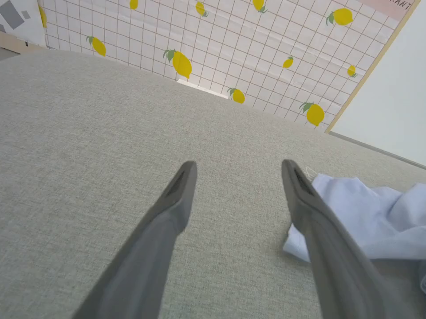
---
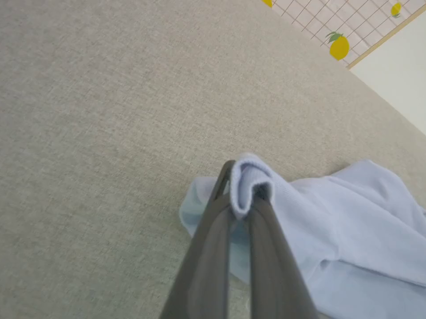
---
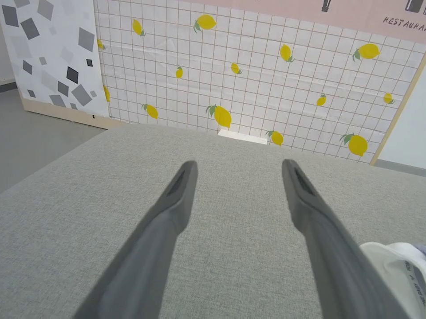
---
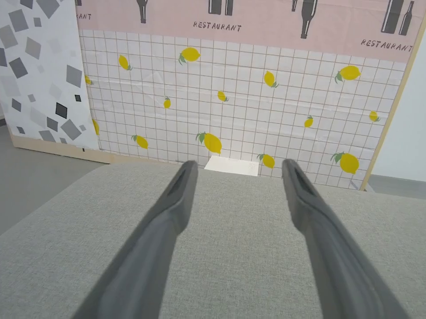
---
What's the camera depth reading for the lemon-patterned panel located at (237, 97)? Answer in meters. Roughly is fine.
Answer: Maybe 0.85 m.
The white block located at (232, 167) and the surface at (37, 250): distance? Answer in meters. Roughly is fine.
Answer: That's roughly 0.71 m.
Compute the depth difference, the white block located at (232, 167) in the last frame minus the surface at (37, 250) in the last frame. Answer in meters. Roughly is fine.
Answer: It's 0.64 m deeper.
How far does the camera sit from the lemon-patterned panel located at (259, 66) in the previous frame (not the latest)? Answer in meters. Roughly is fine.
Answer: Its depth is about 0.81 m.
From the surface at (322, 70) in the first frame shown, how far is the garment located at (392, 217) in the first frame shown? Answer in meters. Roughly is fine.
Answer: About 0.71 m.
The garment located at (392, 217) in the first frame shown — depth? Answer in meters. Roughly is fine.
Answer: It's 0.22 m away.
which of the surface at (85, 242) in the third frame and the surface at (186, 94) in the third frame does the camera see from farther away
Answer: The surface at (186, 94) in the third frame is further.
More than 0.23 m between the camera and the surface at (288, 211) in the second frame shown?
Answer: no
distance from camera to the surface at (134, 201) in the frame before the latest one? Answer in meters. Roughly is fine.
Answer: 0.27 m.
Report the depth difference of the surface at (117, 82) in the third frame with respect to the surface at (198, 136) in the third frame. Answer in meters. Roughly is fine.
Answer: My estimate is 0.57 m.
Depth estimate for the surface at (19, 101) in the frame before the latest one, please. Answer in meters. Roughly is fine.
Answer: It's 1.41 m away.
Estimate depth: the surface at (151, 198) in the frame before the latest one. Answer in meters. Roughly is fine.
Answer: It's 0.28 m away.
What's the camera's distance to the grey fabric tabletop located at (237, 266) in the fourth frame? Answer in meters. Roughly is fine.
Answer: Estimated at 0.25 m.
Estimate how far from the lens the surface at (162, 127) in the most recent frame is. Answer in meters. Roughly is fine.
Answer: The depth is 0.99 m.
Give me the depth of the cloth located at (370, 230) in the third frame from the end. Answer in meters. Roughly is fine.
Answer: Close to 0.19 m.
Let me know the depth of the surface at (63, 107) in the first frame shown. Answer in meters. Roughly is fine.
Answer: I'd estimate 0.26 m.
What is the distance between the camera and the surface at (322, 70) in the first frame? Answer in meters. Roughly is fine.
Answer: About 0.77 m.
